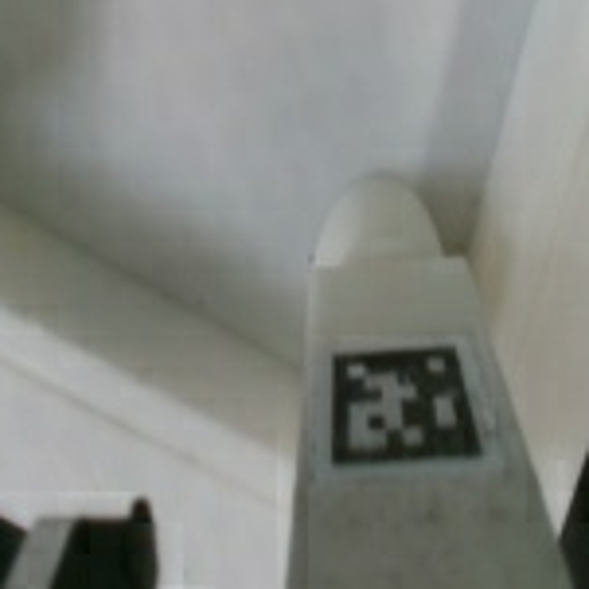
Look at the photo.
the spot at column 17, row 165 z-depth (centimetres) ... 14.8
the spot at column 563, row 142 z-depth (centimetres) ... 11.8
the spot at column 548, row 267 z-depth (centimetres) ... 12.4
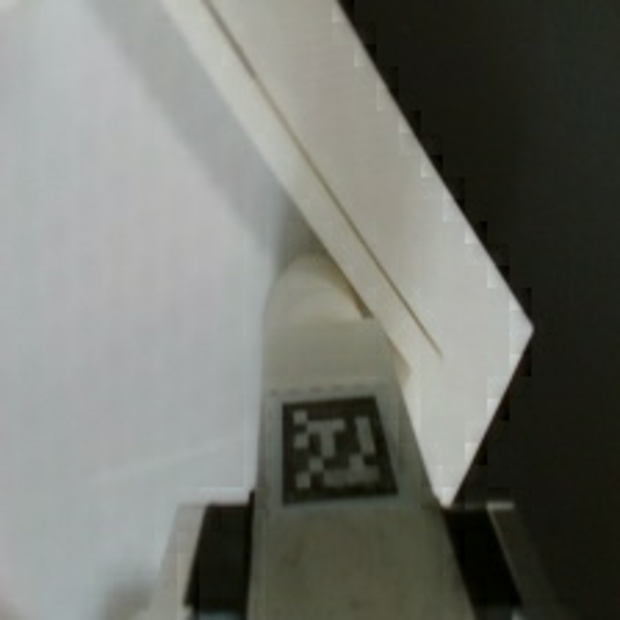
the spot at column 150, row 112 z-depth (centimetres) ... 13.2
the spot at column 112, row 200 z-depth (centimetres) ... 13.5
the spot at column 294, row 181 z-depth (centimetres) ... 11.6
